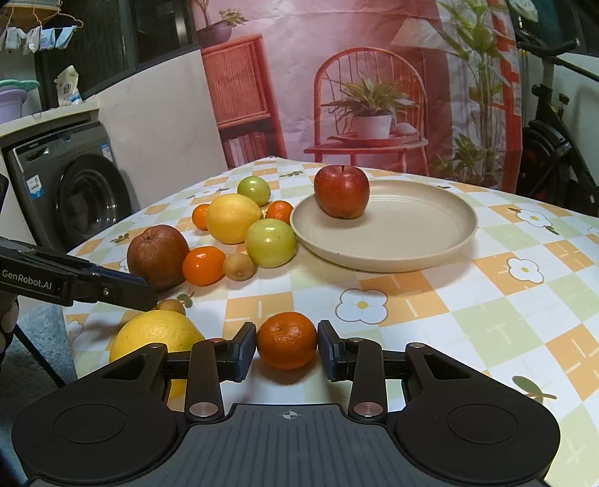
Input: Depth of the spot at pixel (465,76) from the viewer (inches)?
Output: Approximately 27.8 inches.
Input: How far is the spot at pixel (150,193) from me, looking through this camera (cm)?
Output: About 128.7 centimetres from the camera.
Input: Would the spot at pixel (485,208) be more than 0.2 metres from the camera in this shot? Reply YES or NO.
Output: YES
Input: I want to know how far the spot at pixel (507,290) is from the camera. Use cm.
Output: Close to 17.4 centimetres.
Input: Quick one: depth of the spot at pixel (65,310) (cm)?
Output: It's roughly 26.1 centimetres from the lens.
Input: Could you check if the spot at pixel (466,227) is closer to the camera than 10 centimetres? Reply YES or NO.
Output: NO
